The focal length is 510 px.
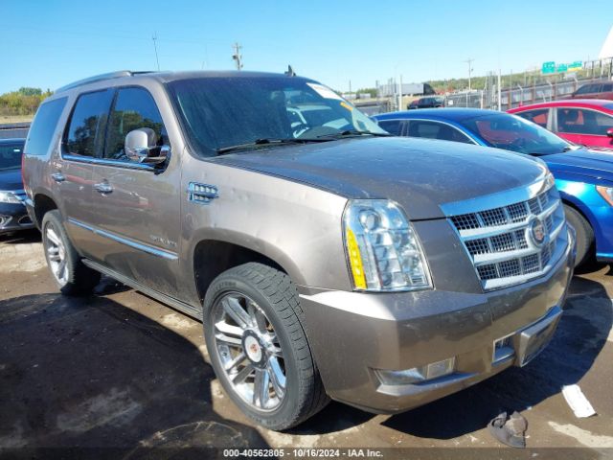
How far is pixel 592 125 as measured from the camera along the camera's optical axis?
7328 millimetres

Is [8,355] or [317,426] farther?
[8,355]

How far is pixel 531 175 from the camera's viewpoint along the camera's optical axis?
2.69m

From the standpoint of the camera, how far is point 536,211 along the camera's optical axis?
2.55 metres

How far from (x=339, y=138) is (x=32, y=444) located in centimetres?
260

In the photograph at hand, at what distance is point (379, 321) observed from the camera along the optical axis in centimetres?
204

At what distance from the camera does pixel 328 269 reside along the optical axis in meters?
2.16

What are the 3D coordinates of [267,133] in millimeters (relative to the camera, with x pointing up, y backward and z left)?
(627, -3301, 253)

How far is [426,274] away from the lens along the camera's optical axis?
2.11 m

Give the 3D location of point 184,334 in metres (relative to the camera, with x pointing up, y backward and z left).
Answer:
(-0.84, -4.04, 0.97)

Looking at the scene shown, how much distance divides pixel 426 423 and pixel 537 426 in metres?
0.57

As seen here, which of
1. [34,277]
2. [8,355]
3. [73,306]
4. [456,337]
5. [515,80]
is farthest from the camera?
[515,80]

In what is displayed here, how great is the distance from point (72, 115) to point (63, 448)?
285cm

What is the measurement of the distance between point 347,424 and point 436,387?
84 cm

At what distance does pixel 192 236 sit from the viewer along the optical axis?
286cm

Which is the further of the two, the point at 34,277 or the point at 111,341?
the point at 34,277

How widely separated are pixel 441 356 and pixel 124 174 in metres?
2.38

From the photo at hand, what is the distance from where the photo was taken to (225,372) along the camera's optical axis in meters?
2.96

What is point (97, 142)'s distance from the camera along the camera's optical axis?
12.9 ft

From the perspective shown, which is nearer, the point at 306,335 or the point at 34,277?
the point at 306,335

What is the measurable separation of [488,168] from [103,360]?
2.94 m

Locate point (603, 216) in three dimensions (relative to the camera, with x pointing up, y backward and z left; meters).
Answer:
(0.12, -4.46, -2.62)

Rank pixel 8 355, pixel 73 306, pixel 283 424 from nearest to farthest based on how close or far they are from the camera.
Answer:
pixel 283 424 < pixel 8 355 < pixel 73 306
